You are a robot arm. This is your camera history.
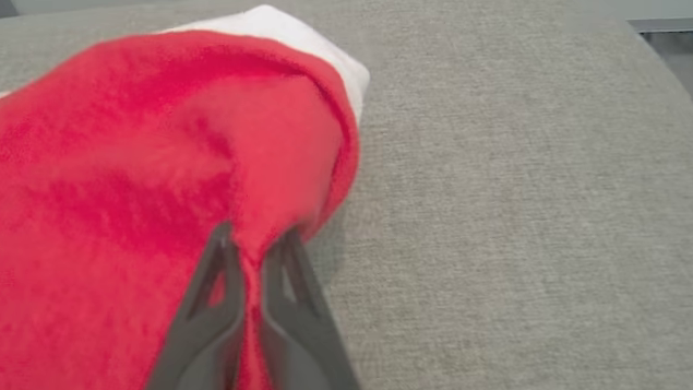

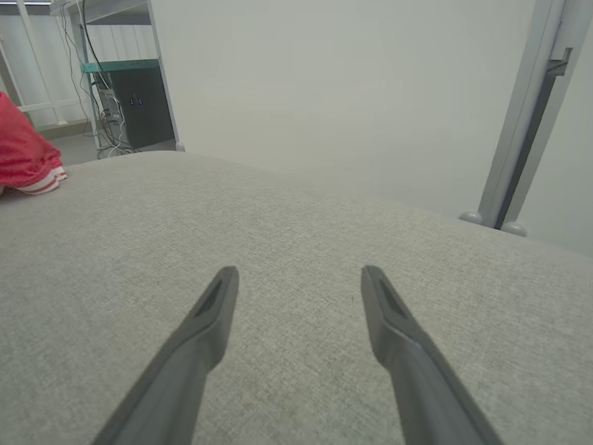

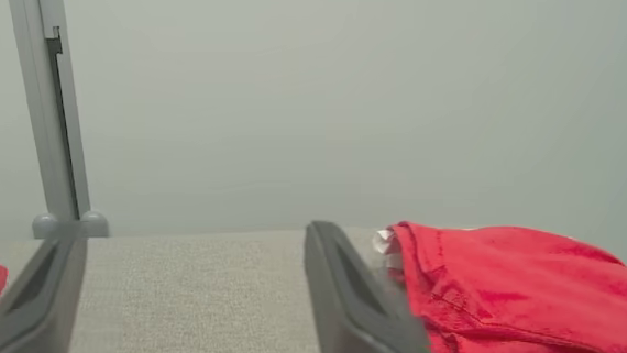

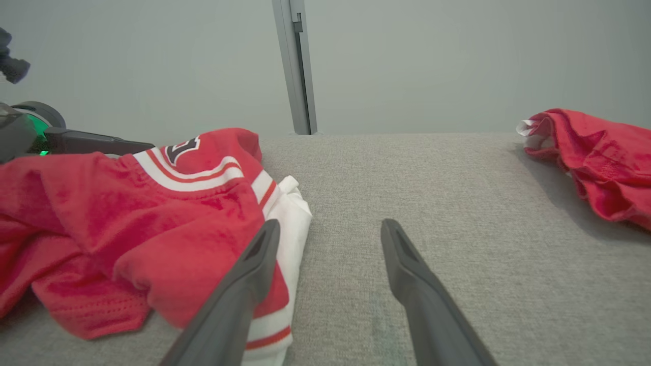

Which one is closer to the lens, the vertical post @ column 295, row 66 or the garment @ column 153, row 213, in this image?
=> The garment
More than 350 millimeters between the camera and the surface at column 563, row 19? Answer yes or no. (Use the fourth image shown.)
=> Yes
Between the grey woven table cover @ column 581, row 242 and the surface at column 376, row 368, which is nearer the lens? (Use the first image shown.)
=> The surface at column 376, row 368
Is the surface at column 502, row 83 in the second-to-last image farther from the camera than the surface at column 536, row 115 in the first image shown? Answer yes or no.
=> Yes
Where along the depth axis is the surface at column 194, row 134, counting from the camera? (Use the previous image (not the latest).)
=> ~723 millimeters
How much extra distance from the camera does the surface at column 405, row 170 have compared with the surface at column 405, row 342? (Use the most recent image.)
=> ~120 millimeters
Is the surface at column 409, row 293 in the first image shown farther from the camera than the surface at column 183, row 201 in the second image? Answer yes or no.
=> No
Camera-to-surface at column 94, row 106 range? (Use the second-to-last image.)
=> ~681 millimeters
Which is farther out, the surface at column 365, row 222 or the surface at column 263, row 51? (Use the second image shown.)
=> The surface at column 263, row 51
